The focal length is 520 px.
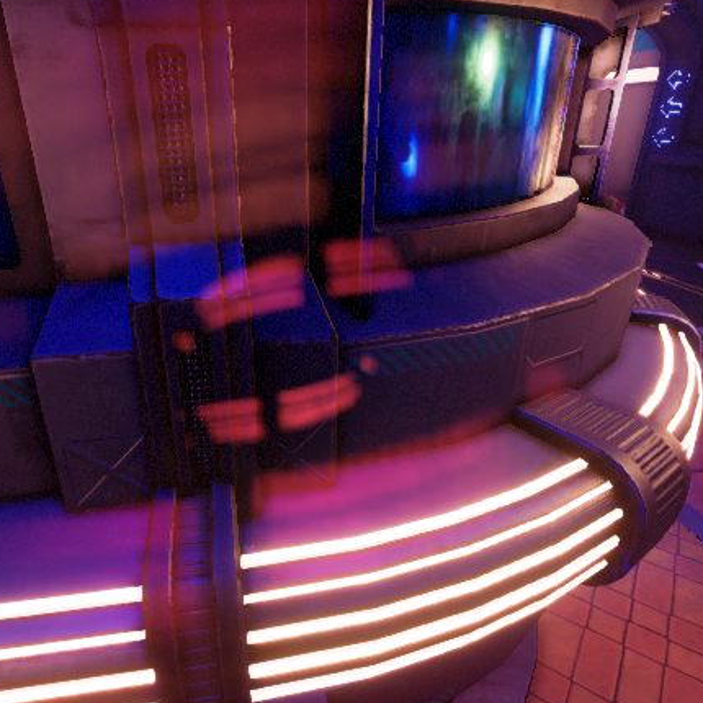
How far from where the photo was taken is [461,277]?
2.92 metres

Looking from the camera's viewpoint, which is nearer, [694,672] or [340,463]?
[340,463]

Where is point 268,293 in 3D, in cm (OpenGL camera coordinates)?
(-39, 26, -234)

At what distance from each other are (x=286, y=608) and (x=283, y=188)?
1754 millimetres

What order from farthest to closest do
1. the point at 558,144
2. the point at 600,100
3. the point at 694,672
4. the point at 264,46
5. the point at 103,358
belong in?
1. the point at 600,100
2. the point at 694,672
3. the point at 558,144
4. the point at 264,46
5. the point at 103,358

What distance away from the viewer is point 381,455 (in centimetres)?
265

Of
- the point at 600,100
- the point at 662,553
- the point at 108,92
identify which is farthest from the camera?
the point at 600,100

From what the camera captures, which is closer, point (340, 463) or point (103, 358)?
point (103, 358)

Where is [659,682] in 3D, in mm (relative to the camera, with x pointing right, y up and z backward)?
(3630, -3975, -6756)

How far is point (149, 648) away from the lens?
5.48 ft

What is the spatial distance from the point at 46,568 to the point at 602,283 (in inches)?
124

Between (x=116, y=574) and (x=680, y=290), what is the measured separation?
24.4 m

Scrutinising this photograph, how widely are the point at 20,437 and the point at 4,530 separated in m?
0.39

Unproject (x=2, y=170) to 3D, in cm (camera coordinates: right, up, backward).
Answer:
(-154, 80, -213)

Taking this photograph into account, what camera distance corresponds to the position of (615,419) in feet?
9.58

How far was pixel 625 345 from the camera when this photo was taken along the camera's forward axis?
4.09m

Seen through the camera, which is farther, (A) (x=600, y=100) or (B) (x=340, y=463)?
(A) (x=600, y=100)

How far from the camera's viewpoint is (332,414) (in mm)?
2268

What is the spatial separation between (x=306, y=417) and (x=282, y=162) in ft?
3.72

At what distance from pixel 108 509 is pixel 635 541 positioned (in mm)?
2433

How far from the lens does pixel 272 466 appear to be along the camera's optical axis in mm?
2307

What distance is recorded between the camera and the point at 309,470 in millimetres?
2361

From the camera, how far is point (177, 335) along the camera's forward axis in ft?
6.01
